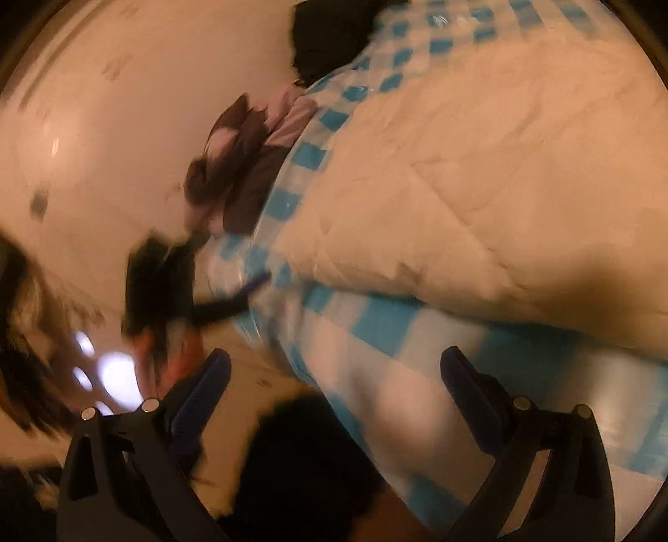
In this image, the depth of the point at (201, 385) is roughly 8.1 centimeters.
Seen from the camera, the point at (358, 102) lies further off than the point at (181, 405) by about 40.4 centimeters.
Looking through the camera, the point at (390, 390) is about 17.4 centimeters away.
